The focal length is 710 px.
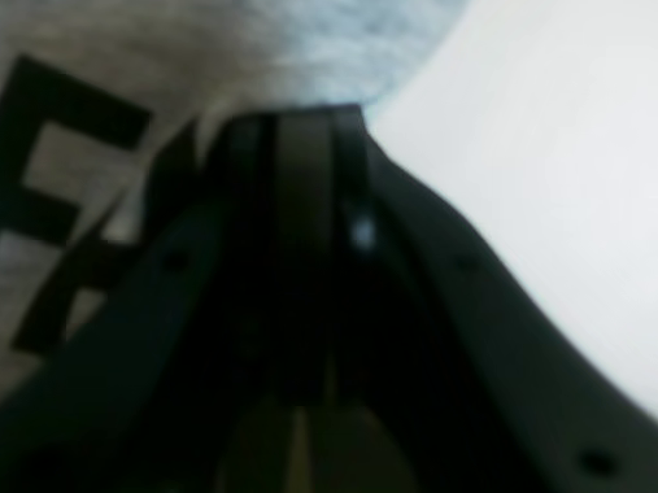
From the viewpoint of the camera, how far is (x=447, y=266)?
0.268 ft

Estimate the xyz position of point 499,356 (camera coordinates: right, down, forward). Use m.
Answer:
(0.016, 0.010, 0.069)

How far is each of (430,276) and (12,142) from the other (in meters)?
0.069

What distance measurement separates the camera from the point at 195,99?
10.7cm

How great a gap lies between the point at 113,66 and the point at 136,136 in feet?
0.036

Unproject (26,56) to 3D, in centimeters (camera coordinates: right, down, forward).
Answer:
(-4.6, -2.9, 10.6)

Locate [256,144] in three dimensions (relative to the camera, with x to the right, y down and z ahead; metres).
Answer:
(-0.010, -0.014, 0.098)

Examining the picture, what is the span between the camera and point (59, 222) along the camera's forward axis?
0.363ft

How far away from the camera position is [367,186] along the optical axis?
0.093 m

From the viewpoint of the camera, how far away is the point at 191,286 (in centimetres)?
7.9

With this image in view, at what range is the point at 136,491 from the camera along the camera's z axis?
0.064m

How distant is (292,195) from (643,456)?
4.8 centimetres

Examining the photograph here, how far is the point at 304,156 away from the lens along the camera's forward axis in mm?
92

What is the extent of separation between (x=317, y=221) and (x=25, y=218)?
0.167 feet

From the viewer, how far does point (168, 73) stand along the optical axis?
106 millimetres

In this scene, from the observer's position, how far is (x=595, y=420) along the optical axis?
0.063m

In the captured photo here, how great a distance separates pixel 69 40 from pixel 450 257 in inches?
2.61
